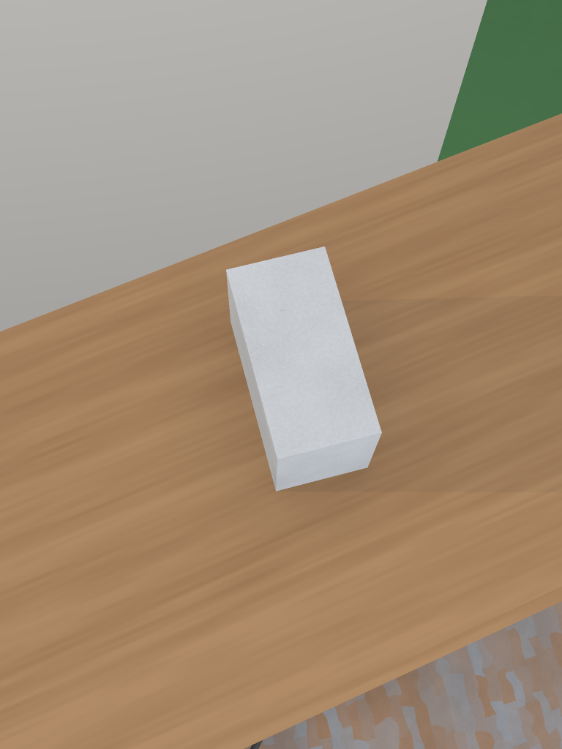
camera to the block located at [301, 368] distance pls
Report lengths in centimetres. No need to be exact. 30 cm
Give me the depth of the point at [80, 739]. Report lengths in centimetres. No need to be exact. 31 cm
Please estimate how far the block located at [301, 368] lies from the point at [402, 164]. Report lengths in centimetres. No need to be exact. 114 cm
